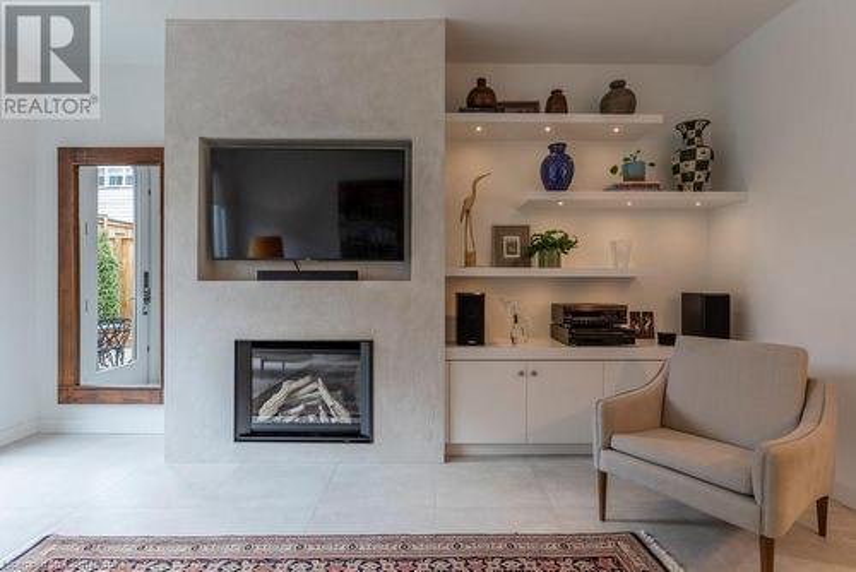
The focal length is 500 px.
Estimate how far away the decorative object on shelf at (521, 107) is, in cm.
341.4
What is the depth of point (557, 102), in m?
3.444
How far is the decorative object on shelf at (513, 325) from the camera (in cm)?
357.4
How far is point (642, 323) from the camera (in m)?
3.697
